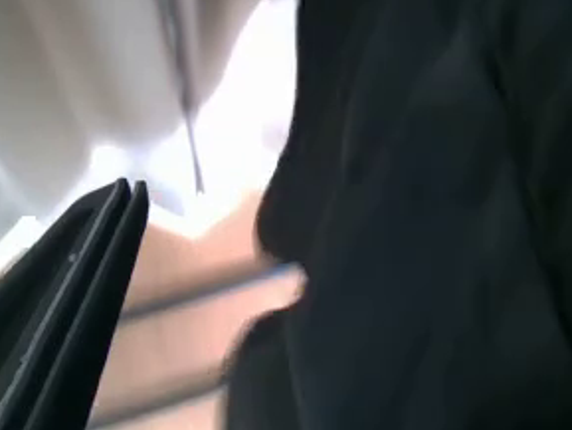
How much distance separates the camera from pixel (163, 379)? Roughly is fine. It's about 123 centimetres away.
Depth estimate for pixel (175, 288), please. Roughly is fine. The depth is 128 centimetres.
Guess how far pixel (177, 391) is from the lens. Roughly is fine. Approximately 121 centimetres.
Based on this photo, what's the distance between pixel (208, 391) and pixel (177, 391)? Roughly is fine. roughly 6 centimetres
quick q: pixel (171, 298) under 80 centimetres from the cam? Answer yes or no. no
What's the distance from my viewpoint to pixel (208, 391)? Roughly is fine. That's 121 centimetres.
